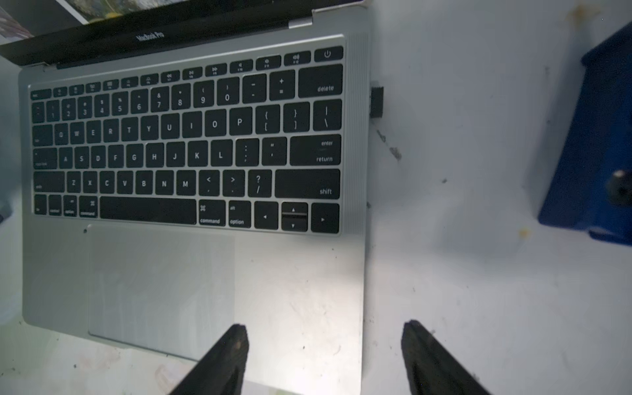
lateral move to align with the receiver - 32 millimetres right
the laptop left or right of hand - left
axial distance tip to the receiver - 77 millimetres
